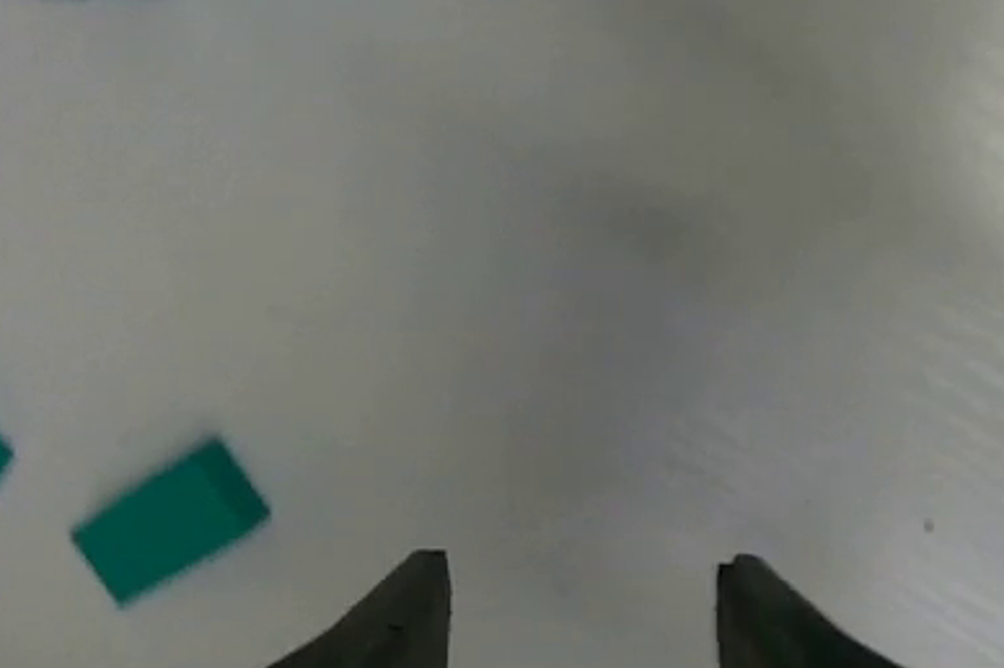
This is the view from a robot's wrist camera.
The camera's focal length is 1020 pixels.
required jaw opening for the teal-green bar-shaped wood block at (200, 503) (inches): 1
